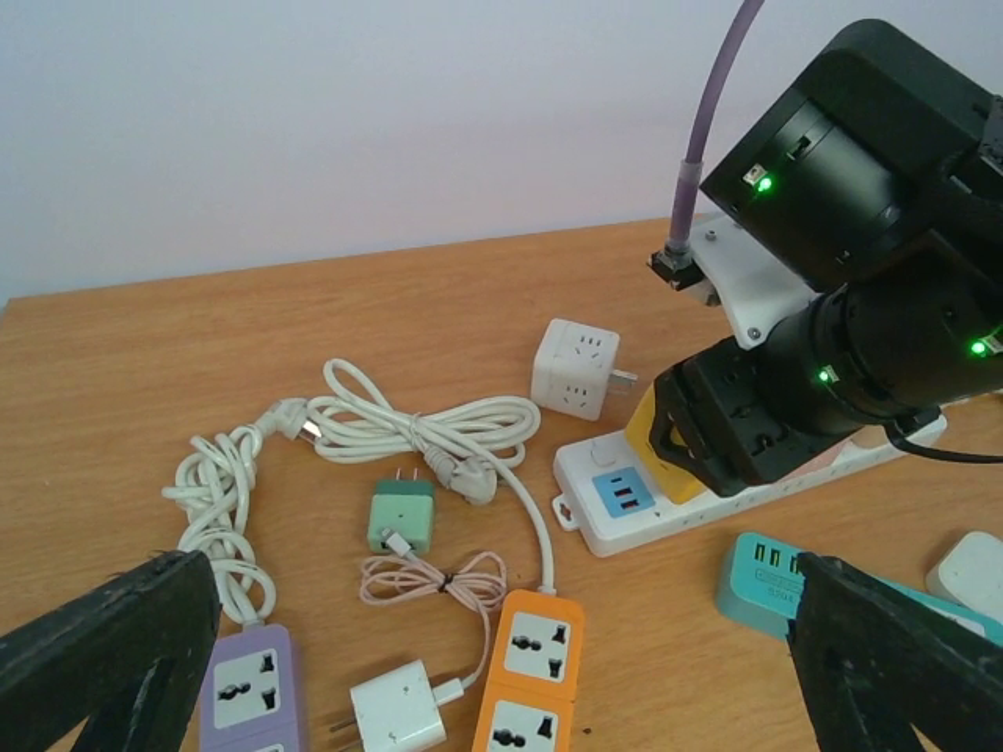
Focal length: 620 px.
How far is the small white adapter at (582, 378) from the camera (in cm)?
49.1
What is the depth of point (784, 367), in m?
0.26
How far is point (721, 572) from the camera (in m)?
0.40
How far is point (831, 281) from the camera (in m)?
0.21
